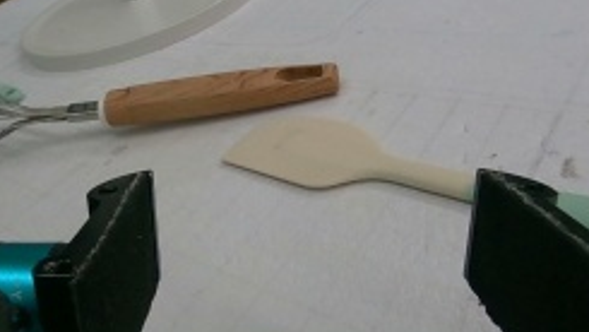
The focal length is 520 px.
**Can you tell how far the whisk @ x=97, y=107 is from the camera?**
About 278 mm.

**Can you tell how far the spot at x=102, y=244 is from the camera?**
About 74 mm.

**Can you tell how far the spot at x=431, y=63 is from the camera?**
About 260 mm.

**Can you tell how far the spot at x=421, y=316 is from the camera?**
About 150 mm.

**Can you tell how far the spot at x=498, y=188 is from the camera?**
About 93 mm.

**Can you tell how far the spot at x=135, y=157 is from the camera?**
About 253 mm.

